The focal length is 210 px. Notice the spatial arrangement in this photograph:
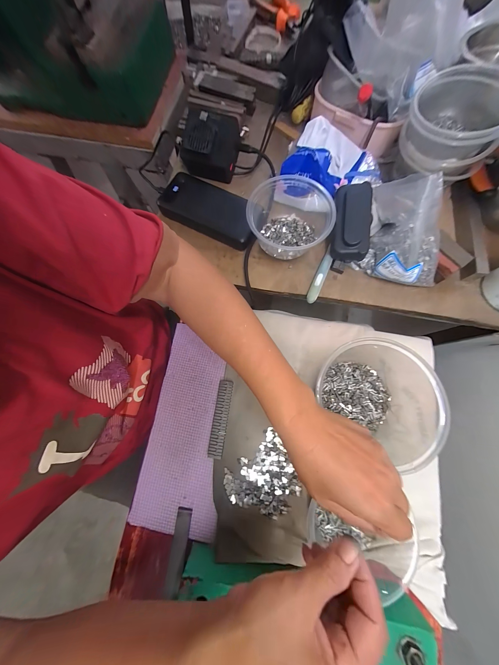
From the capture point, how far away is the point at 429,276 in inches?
11.53

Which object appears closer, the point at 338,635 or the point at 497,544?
the point at 338,635

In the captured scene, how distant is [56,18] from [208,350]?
0.532 meters

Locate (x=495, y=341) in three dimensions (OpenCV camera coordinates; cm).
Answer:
(39.4, 1.5, 33.9)

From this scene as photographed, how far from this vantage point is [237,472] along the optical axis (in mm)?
276

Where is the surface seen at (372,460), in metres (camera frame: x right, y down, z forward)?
(0.097, 0.101, 0.168)

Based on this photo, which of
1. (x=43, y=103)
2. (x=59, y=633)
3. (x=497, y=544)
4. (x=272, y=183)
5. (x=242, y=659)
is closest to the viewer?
(x=242, y=659)

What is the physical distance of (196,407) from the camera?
0.990 feet

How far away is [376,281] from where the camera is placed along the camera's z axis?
31.8 centimetres

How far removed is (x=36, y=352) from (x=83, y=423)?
114mm

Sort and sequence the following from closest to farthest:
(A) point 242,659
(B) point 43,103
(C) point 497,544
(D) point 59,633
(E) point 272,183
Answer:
(A) point 242,659, (D) point 59,633, (E) point 272,183, (C) point 497,544, (B) point 43,103

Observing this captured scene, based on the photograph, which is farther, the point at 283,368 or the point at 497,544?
the point at 497,544

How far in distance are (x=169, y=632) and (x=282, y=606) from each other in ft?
0.309

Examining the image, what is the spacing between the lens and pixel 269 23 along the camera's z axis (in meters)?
0.425

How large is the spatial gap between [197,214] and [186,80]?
29.2 centimetres

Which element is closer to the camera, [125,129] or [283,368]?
[283,368]

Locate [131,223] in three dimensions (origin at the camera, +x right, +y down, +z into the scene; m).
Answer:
(-0.100, -0.092, 0.179)

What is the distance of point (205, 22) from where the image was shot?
1336mm

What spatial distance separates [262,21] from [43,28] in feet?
1.291

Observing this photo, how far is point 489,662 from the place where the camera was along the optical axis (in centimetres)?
32.3

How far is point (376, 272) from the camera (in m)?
0.302

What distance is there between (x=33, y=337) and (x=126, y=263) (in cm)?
9.6

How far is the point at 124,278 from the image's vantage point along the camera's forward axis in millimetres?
175
